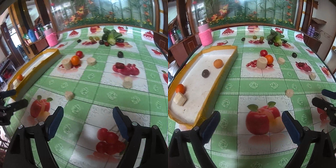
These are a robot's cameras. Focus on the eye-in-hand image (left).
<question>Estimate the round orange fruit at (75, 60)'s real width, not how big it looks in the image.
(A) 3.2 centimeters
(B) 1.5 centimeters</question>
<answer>(A) 3.2 centimeters</answer>
